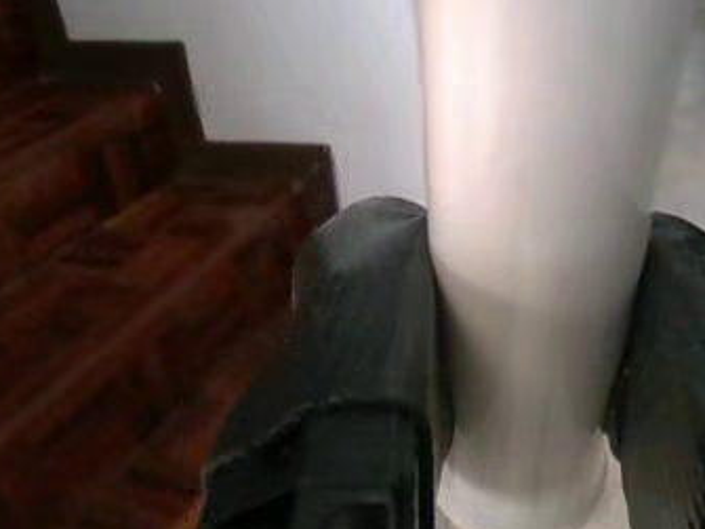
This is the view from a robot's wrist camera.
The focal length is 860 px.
### Could you estimate how far pixel (x=478, y=350) is from the camera, in millimetres?
83

### For this image, determine the depth of pixel (x=621, y=308). Answer in millimetres.
80

### What's the range from the camera to pixel (x=630, y=28), in millimetres?
60

### From where this photo was taken, how far away is pixel (x=577, y=232), in millimetres?
71

### Could you estimate how far pixel (x=434, y=70) is from the camera, in millimetres?
69

